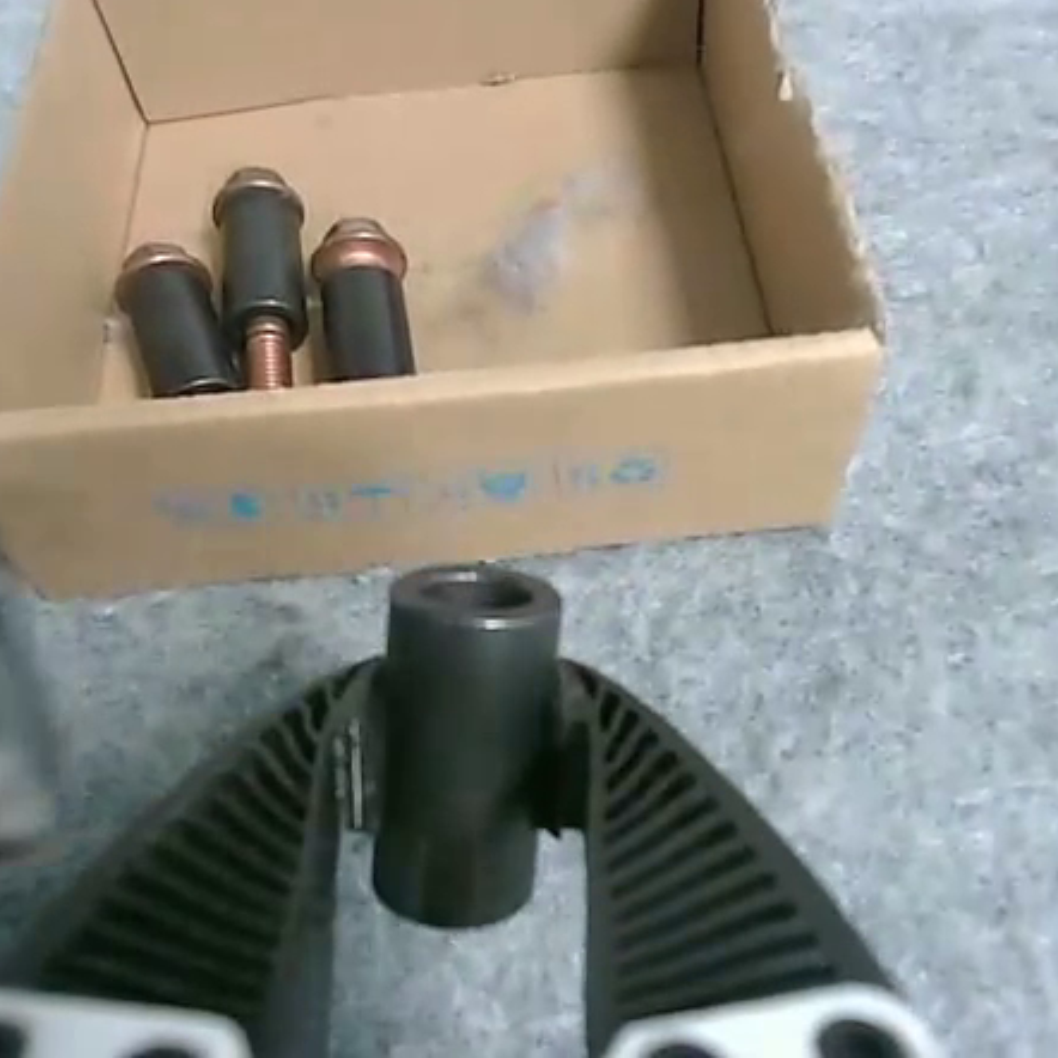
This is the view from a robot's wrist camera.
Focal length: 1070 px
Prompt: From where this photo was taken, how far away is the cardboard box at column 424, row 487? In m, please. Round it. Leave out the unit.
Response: 0.18

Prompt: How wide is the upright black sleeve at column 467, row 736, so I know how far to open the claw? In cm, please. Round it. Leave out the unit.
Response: 2

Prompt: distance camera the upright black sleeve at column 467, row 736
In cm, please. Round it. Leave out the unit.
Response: 11

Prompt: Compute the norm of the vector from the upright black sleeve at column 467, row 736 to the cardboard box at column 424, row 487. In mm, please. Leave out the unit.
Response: 74

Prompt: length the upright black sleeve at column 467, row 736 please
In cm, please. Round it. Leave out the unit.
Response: 4

